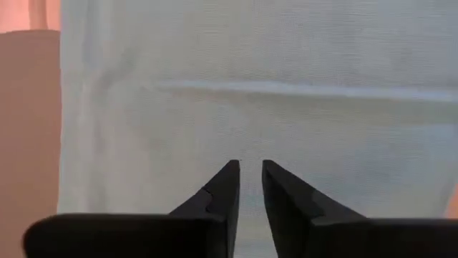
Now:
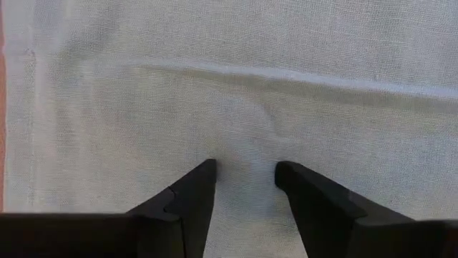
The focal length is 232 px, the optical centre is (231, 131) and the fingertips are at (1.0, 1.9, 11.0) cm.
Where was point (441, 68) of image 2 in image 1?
[389, 72]
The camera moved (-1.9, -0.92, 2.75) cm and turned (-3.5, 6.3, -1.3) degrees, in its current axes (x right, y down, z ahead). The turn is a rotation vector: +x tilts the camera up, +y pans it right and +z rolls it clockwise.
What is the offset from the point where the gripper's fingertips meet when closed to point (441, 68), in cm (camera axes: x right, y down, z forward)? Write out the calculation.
Same point in image 1: (389, 72)
Lens distortion: small
Corrected for the turn = (389, 72) rotated by (3.5, -6.3, 1.3) degrees = (358, 64)
Parallax in x = 358 - 441 = -83 px
Pixels from centre = 358 - 231 = 127 px
Depth = (focal length * move right - pixels from centre * move ahead) / parallax = (232 * (-1.9) - 127 * 2.75) / (-83) = (-440.8 - 349.25) / (-83) = -790.05 / (-83) = 9.5 cm
Right of the camera = (x - centre x) * depth / focal length = (441 - 231) * 9.5 / 232 = 8.6 cm
Down from the camera = (y - centre y) * depth / focal length = (68 - 131) * 9.5 / 232 = -2.6 cm
Offset = (right, down, depth) - fingertips = (8.6, -2.6, 9.5) - (1.0, 1.9, 11.0) = (7.6, -4.5, -1.5) cm
Between the fingers? no
